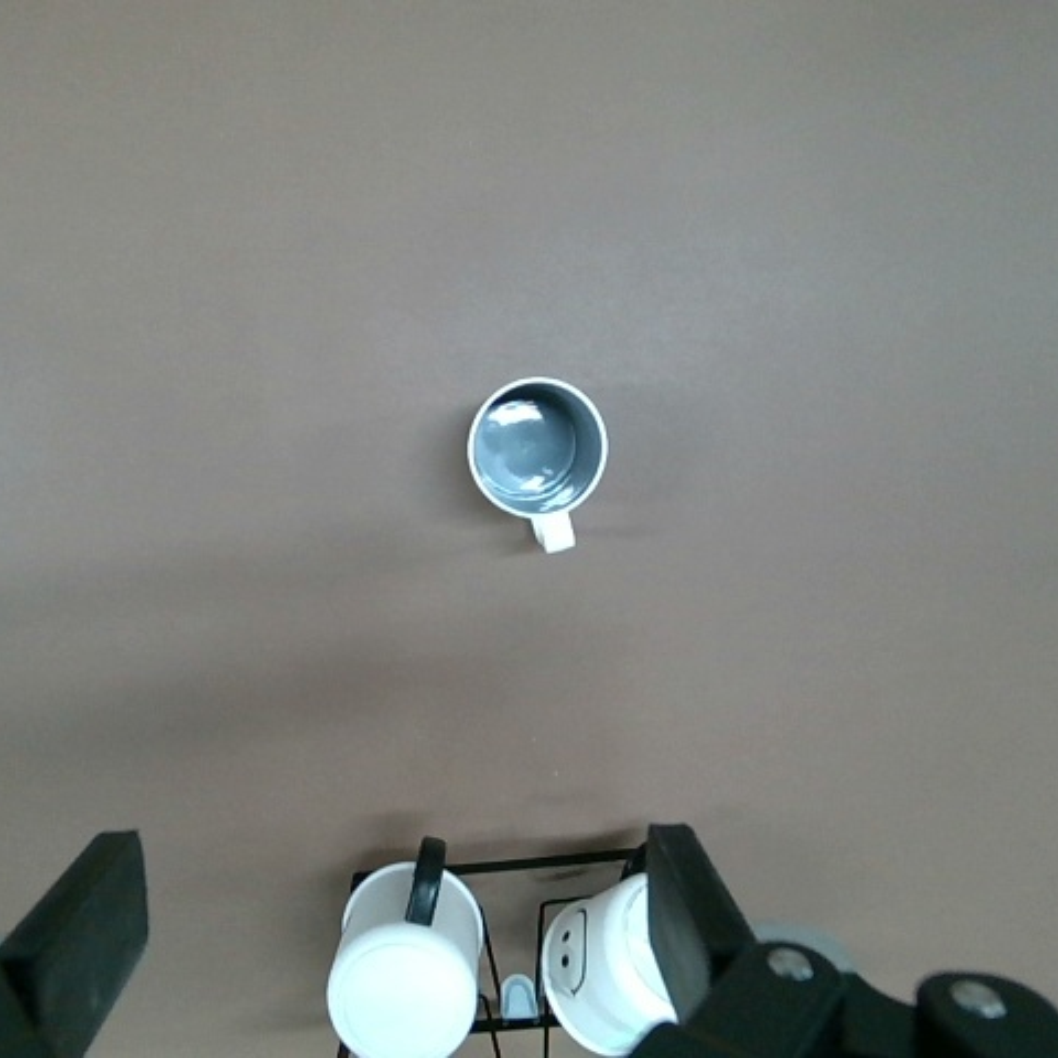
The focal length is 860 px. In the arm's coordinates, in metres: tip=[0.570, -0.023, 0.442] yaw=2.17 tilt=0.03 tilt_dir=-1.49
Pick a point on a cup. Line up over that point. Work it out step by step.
Cup: pixel (400, 992)
Spot straight below the gripper: (450, 554)
Gap right in the picture ≈ -0.027 m
Gap up in the picture ≈ -0.230 m
Picture right, in the arm's axes = (cos(yaw), sin(yaw)) = (cos(2.17), sin(2.17)) = (-0.564, 0.826)
Picture up, in the arm's axes = (-sin(yaw), cos(yaw)) = (-0.826, -0.564)
Move = gap right × picture right + gap up × picture up = -0.027 × (-0.564, 0.826) + (-0.230) × (-0.826, -0.564) = (0.205, 0.107) m
Target = tip + move = (0.570, -0.023) + (0.205, 0.107) = (0.775, 0.084) m
Length of the move = √(0.205² + 0.107²) = 0.231 m
Lined up to begin with (within 0.02 m)? 0.231 ≥ 0.02, so no
